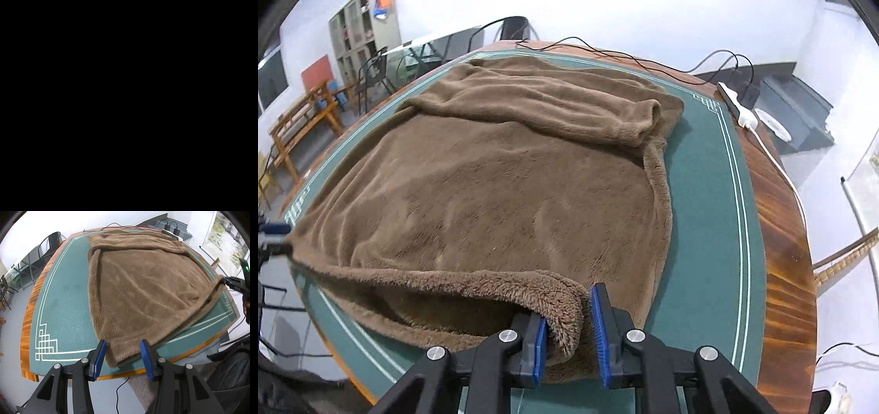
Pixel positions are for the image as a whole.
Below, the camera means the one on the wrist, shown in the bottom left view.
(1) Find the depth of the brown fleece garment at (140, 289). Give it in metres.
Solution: 0.195m
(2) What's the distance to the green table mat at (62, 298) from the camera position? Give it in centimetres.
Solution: 19.6cm
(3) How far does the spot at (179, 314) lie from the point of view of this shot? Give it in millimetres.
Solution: 172mm
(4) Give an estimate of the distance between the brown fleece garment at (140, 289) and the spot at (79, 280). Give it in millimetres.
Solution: 159mm
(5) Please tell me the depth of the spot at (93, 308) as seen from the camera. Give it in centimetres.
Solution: 16.7cm
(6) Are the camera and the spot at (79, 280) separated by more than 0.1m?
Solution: yes
